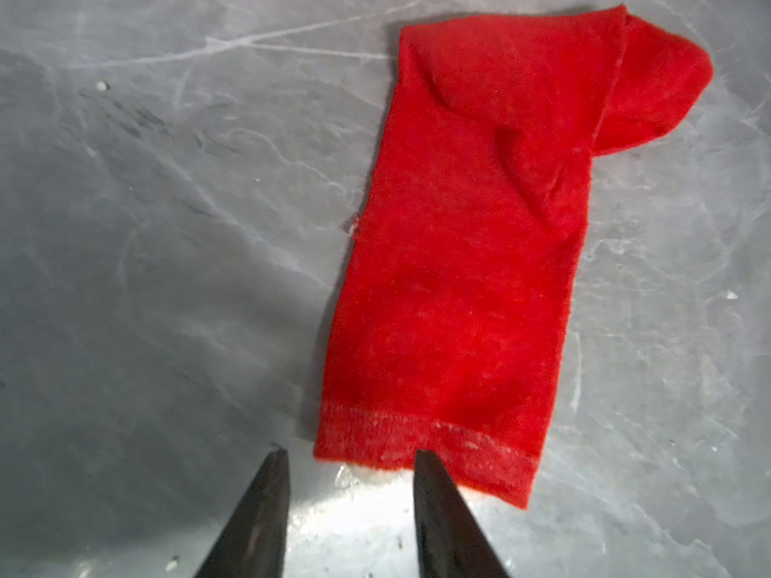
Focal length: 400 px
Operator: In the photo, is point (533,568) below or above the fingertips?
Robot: Below.
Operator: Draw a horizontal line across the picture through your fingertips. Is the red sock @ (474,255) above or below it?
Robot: Above.
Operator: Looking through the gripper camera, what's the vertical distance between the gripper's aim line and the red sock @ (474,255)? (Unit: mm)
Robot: Up: 20 mm.
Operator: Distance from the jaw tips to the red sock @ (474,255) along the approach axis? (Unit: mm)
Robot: 62 mm.
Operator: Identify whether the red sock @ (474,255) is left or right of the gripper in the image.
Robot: Right.
